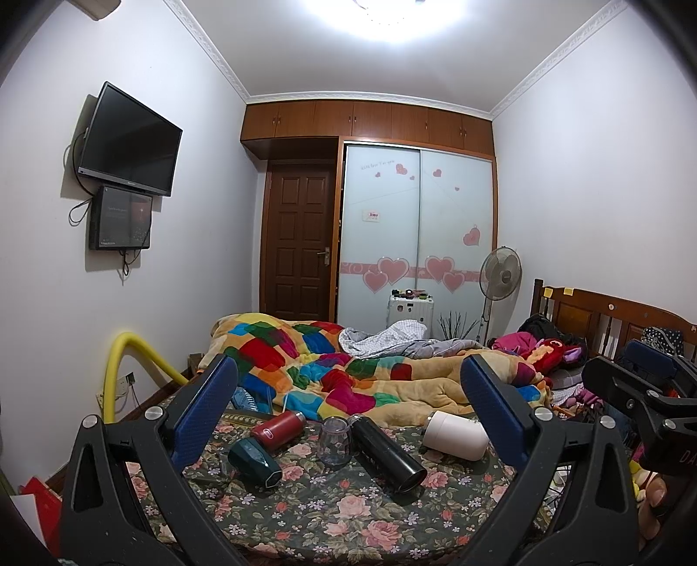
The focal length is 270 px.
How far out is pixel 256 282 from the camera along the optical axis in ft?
9.83

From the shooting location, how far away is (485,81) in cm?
156.5

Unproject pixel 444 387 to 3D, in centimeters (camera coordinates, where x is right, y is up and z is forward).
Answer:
(32.4, -36.1, 81.4)

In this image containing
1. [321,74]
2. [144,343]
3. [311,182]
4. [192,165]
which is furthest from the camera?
[311,182]

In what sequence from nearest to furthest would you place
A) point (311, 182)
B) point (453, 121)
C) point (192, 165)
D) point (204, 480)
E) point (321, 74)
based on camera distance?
point (204, 480) < point (192, 165) < point (321, 74) < point (453, 121) < point (311, 182)

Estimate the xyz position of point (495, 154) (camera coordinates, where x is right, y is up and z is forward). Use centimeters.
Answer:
(146.6, 126.4, 217.6)

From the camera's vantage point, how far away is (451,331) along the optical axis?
7.634 feet

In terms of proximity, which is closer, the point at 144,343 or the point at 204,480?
the point at 204,480

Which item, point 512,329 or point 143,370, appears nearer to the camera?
point 143,370

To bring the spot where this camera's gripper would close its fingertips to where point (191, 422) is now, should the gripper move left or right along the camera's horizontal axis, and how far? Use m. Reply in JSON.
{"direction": "left", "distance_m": 0.052}

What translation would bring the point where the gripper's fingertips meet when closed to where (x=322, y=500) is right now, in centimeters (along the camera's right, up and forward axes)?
(-4.4, -33.4, 20.4)

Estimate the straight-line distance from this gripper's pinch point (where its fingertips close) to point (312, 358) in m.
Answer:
1.03

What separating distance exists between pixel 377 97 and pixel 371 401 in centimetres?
251.7

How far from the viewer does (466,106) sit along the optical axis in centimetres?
207.9

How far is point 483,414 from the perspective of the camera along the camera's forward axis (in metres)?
0.08

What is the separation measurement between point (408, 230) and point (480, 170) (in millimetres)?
966

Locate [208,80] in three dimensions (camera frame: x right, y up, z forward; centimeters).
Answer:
(-106.2, 152.2, 139.7)

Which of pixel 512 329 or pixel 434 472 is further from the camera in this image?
pixel 512 329

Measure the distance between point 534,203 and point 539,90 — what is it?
938mm

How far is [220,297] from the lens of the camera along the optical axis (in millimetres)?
2220

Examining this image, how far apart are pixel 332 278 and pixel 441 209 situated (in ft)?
3.84

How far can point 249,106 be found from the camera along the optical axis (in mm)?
2174

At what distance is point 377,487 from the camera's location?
370mm

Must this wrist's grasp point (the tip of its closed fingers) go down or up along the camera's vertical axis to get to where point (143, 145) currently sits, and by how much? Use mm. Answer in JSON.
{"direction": "up", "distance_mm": 716}

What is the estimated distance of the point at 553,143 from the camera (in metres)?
1.25

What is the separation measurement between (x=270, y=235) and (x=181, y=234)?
145.0 centimetres

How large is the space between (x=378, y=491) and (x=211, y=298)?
2.07m
